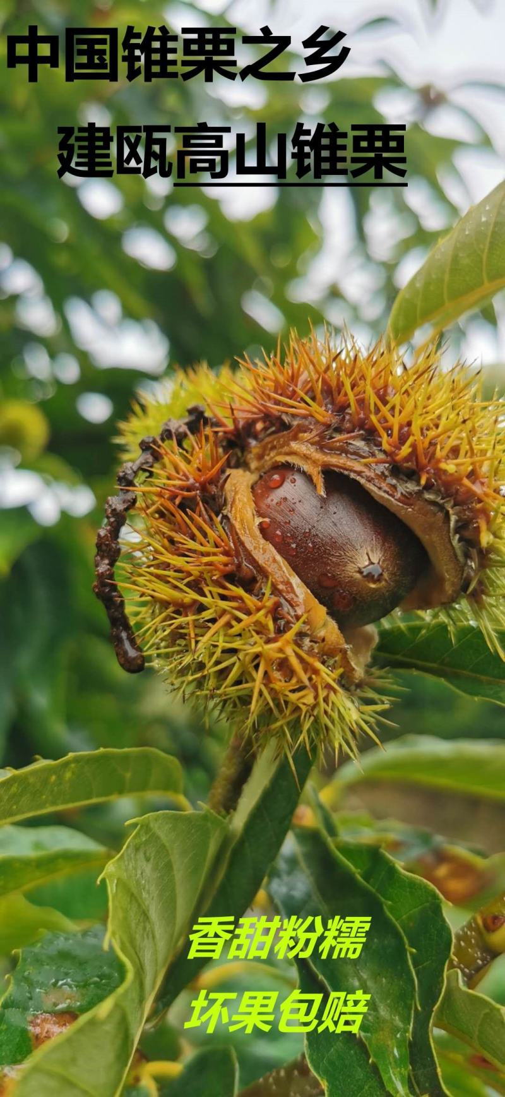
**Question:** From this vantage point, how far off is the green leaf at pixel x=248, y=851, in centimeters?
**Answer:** Approximately 14.5cm

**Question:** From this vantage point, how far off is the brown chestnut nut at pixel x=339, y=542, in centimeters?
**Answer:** Approximately 13.7cm

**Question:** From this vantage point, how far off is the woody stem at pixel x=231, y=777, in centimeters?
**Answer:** Approximately 15.1cm

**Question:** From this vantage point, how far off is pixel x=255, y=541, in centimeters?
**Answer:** Approximately 13.7cm

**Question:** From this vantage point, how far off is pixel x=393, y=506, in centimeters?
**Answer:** Approximately 13.8cm

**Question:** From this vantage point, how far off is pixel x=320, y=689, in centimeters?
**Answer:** Approximately 13.2cm

